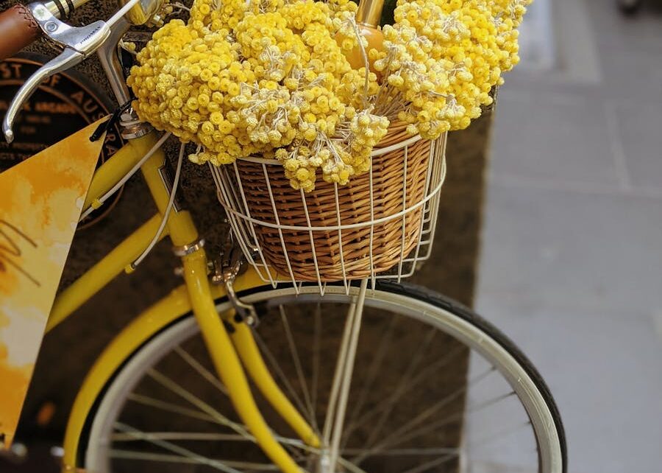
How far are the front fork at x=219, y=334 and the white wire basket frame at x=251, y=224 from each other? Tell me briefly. Just about 0.22 m.
